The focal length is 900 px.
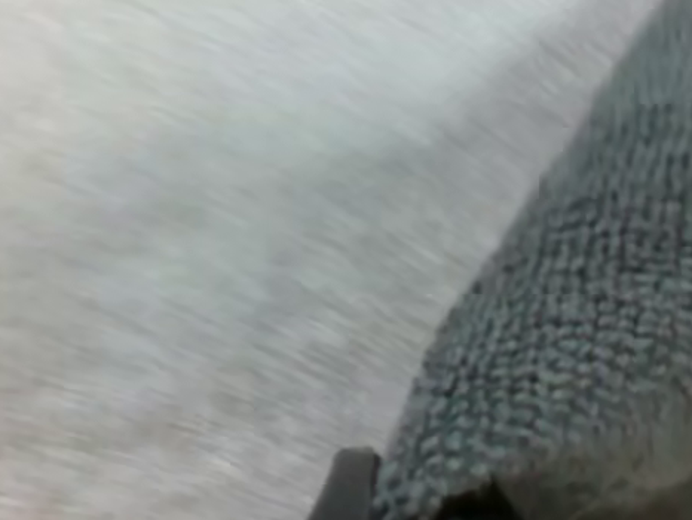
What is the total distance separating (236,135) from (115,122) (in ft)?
0.090

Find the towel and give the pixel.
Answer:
(646, 287)

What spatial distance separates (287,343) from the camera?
0.643ft

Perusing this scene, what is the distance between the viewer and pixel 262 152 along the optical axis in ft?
0.668

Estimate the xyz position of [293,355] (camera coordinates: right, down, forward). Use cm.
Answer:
(-1.1, 2.1, 19.6)

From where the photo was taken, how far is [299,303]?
0.197 m

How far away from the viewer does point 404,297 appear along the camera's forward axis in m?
0.197

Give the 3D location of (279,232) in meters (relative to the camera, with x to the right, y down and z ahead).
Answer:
(-0.015, -0.006, 0.200)

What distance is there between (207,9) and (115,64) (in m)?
0.024

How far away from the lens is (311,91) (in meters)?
0.206

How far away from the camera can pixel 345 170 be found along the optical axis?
20.2 cm

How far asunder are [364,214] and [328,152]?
0.016 meters

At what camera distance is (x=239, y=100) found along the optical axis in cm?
20.6

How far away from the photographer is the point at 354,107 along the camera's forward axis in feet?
0.672
